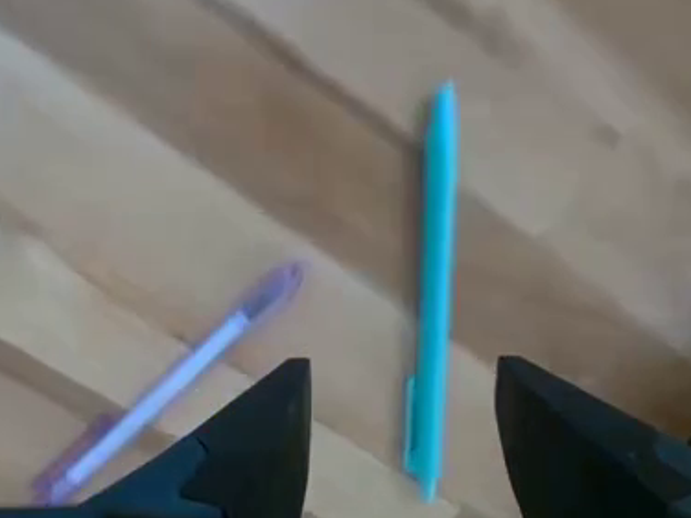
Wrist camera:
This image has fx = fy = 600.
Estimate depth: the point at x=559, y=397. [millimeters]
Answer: 86mm.
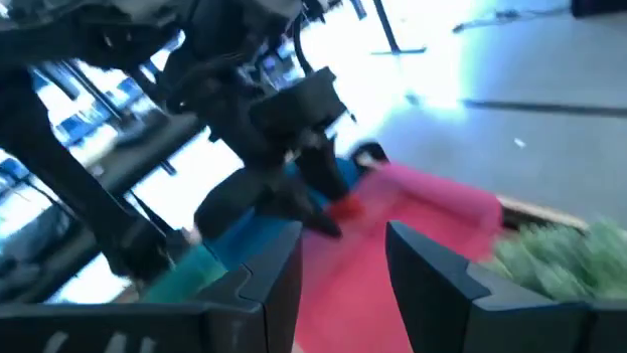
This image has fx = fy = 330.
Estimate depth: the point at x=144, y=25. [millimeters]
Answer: 242mm.
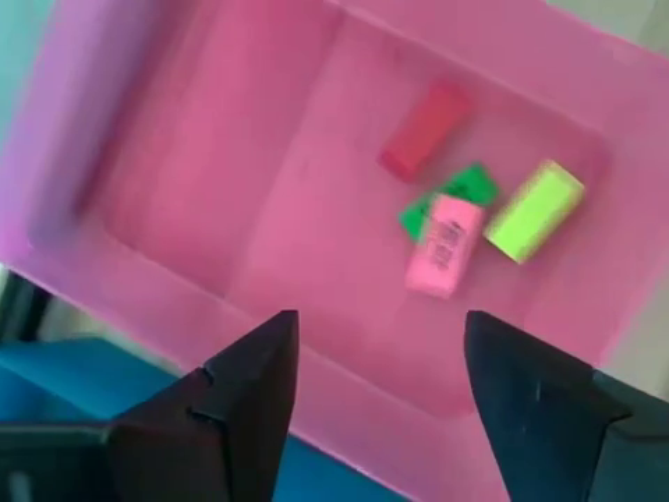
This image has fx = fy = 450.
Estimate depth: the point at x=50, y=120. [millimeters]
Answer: 213mm.
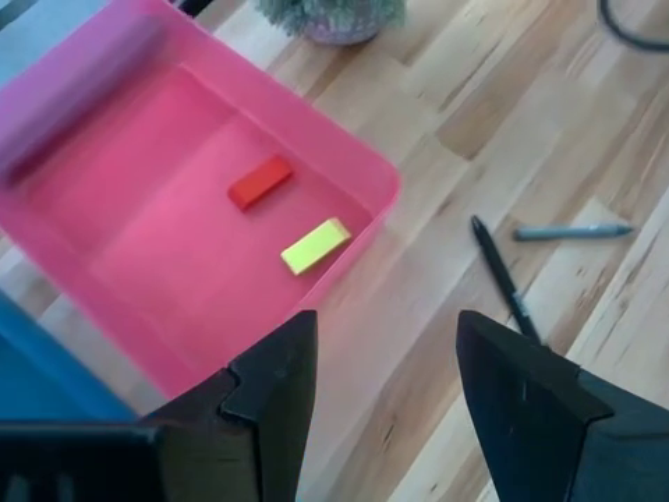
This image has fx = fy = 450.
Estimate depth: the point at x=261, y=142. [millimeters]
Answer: 366mm.
